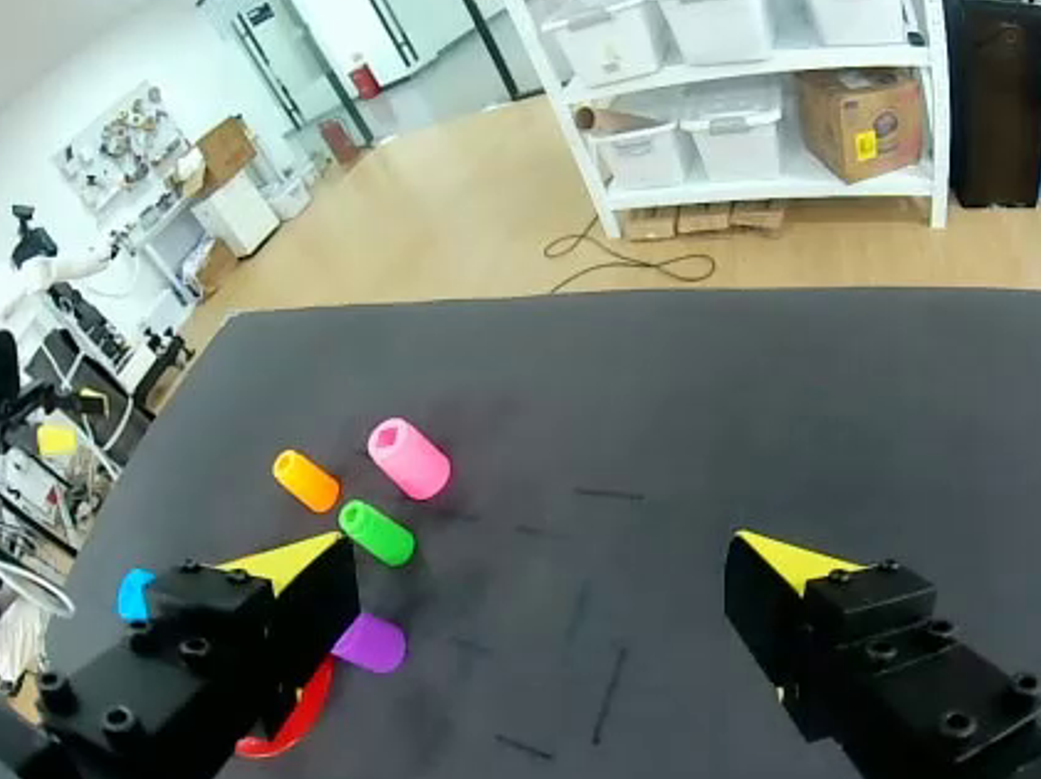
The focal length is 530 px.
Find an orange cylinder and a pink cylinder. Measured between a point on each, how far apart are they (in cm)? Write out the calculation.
Orange cylinder: pixel (297, 473), depth ~ 37.1 cm
Pink cylinder: pixel (396, 443), depth ~ 33.8 cm
Offset across the image ~ 10.3 cm
Depth offset = 37.1 - 33.8 = 3.3 cm
Total distance = sqrt(offset across the image**2 + depth offset**2) = sqrt(10.3**2 + 3.3**2) = 10.8 cm
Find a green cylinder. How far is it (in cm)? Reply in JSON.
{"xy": [379, 535], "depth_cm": 31.6}
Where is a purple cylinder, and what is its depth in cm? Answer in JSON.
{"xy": [374, 641], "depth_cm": 26.3}
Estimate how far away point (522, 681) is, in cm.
25.2
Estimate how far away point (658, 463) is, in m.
0.316
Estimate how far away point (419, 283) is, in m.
2.100
